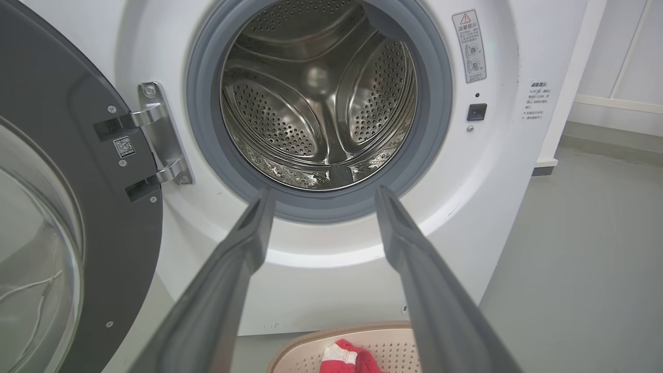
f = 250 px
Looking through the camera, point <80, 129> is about 235 mm away.
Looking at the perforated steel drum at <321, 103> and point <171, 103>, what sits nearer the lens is point <171, 103>.
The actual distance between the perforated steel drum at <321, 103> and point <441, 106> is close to 433 mm.
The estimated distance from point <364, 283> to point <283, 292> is 151 mm.
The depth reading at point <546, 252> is 716 mm.
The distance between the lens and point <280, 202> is 399 mm.
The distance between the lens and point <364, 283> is 466 mm.
